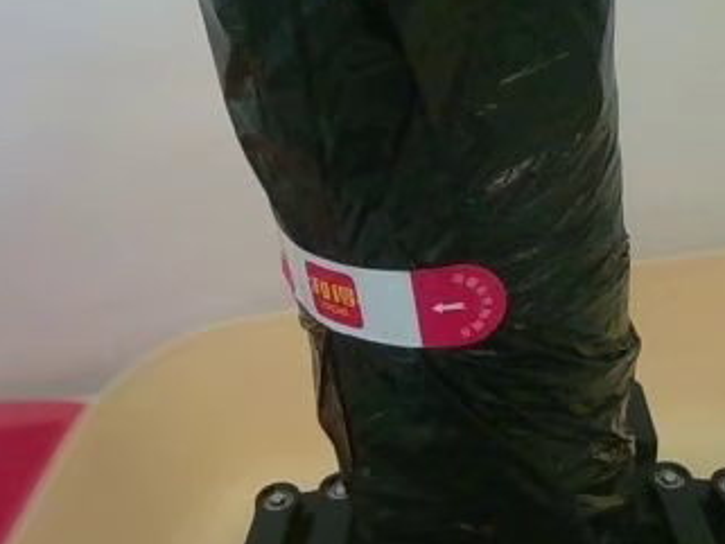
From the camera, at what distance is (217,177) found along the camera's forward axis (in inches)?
13.85

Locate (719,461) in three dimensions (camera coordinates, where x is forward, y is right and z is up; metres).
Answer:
(0.310, 0.128, -0.068)

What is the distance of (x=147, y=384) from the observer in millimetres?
330

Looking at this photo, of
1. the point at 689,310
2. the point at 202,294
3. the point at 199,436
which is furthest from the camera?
the point at 202,294

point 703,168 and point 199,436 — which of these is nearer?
point 703,168

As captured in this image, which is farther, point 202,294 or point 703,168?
point 202,294

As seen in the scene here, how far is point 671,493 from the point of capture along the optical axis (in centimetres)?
13.8

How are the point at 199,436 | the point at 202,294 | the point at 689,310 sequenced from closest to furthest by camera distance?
the point at 689,310 → the point at 199,436 → the point at 202,294

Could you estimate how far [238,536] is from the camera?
0.353 metres

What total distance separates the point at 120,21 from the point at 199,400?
5.52 inches

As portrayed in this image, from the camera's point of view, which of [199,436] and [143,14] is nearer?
[143,14]

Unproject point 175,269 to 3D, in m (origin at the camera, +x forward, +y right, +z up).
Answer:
(0.386, -0.078, 0.001)

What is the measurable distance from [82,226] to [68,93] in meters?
0.064

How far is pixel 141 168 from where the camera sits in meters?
0.354

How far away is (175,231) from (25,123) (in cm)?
6.9

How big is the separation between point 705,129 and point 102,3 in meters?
0.214

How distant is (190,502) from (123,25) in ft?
0.585

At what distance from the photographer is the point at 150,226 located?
37.3 cm

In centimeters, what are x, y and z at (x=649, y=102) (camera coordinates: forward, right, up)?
(29.8, 10.0, 5.9)

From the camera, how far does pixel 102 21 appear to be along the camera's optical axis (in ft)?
1.034

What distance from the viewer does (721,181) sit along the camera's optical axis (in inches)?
12.31

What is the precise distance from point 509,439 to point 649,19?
21.6cm

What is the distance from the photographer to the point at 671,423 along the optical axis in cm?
32.4
